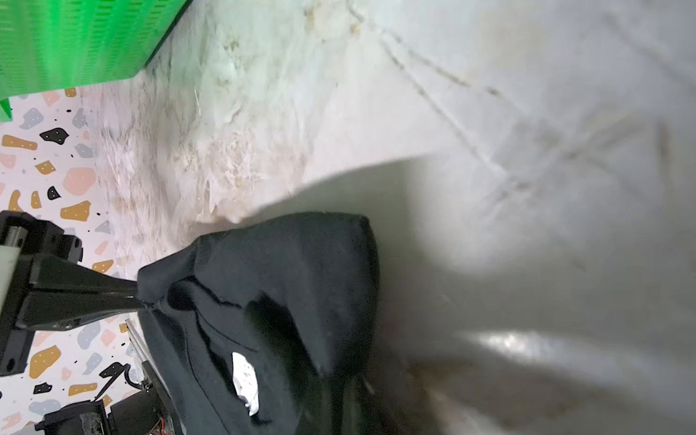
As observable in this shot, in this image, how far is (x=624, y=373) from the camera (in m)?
0.07

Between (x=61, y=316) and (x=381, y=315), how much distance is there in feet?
0.74

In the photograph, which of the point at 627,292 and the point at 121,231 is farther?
the point at 121,231

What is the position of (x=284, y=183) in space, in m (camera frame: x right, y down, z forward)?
(-0.029, -0.014, 0.141)

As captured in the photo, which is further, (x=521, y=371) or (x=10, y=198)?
(x=10, y=198)

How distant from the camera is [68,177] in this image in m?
0.65

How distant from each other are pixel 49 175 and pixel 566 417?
2.894 feet

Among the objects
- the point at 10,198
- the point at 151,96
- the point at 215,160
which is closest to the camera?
the point at 215,160

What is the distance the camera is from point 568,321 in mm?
71

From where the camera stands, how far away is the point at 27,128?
1.996 feet

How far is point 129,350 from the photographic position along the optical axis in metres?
0.74

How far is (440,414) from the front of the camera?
0.10 meters

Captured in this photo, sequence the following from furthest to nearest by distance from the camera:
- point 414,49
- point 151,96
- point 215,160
point 151,96, point 215,160, point 414,49

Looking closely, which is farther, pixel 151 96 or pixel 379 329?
pixel 151 96

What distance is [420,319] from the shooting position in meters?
0.10

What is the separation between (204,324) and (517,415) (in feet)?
0.62

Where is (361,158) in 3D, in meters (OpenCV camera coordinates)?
(0.004, -0.019, 0.106)

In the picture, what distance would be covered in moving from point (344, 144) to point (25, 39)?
0.17m

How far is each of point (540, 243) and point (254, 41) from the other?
13.4cm

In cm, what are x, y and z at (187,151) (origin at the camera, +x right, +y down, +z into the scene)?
(-11.7, -4.5, 22.5)

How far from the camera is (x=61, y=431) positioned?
0.42 m

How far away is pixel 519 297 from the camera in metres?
0.08

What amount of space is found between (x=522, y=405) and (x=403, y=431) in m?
0.05
